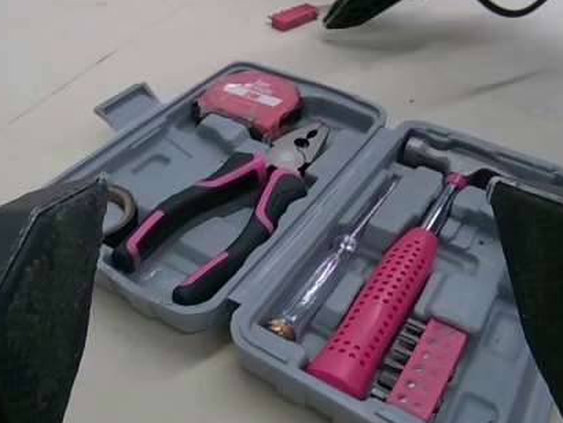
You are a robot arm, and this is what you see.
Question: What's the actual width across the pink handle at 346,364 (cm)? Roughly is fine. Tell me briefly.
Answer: The pink handle at 346,364 measures 2 cm across.

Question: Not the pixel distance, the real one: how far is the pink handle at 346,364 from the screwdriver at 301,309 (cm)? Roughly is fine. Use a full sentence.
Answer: A straight line from the pink handle at 346,364 to the screwdriver at 301,309 would be 4 cm long.

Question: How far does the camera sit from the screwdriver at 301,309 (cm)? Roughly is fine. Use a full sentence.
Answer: Relative to the camera, the screwdriver at 301,309 sits at a depth of 22 cm.

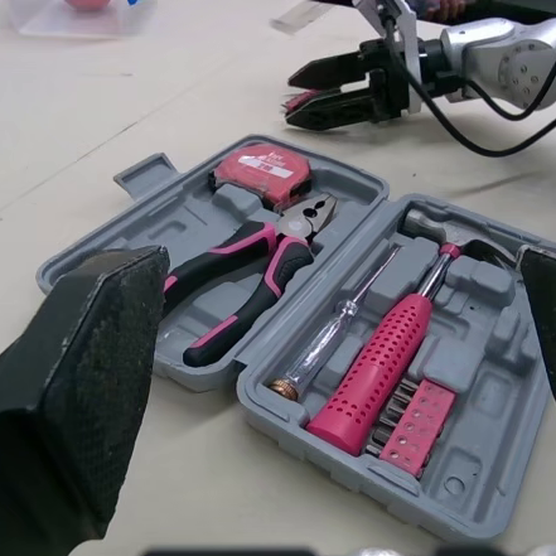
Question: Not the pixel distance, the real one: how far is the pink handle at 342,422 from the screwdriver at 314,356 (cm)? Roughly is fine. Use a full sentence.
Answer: A straight line from the pink handle at 342,422 to the screwdriver at 314,356 would be 4 cm long.

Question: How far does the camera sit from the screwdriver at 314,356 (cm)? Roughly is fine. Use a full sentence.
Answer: Relative to the camera, the screwdriver at 314,356 sits at a depth of 23 cm.

